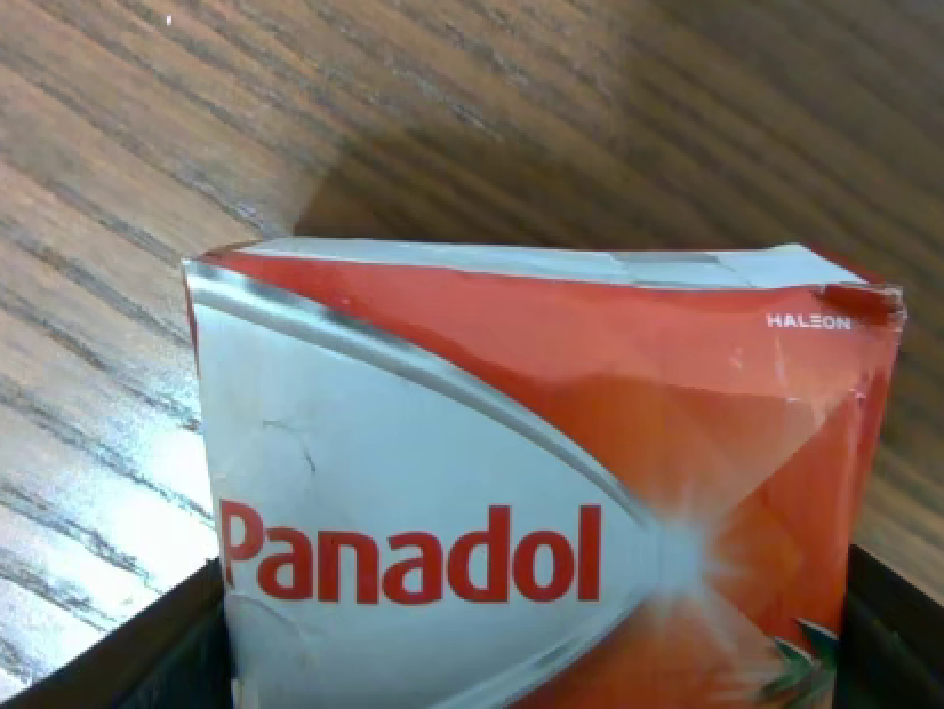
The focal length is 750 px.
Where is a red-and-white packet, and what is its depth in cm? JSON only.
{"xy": [542, 437], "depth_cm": 7.1}
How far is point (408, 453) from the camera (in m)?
0.070
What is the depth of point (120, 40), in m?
0.097
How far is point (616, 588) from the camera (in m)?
0.073
